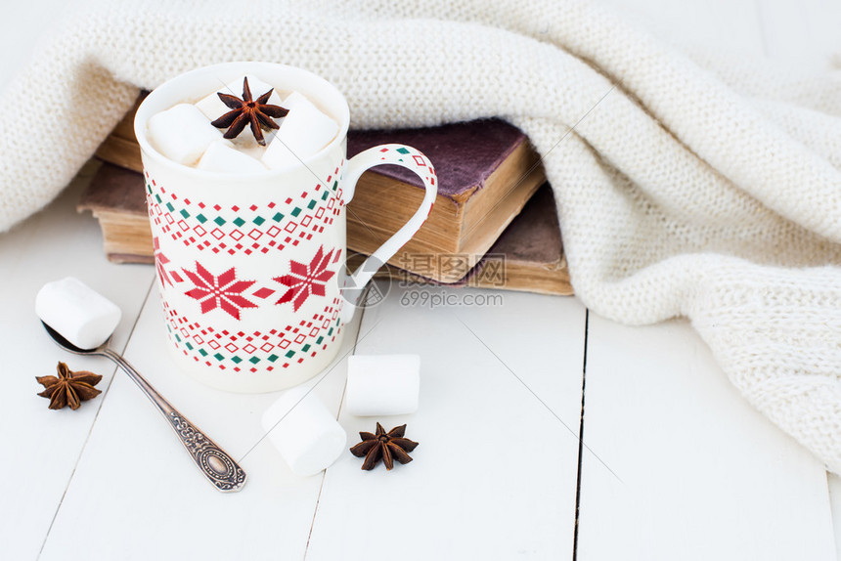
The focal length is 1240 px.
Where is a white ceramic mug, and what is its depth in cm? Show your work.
Position in the image: (260, 243)
Edges: (248, 390), (275, 64)
Apparent size = √((275 − 248)² + (390 − 64)²) = 327 px
True size ≈ 12.4 cm
Depth = focal length × true size ÷ apparent size = 1240 × 12.4 ÷ 327 = 47.0 cm
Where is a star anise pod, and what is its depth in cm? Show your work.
Position in the image: (248, 113)
Edges: (210, 123), (288, 111)
Apparent size = √((288 − 210)² + (123 − 111)²) = 79 px
True size ≈ 2.9 cm
Depth = focal length × true size ÷ apparent size = 1240 × 2.9 ÷ 79 = 45.5 cm
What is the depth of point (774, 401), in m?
0.488
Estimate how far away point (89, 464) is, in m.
0.476
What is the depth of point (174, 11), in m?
0.519
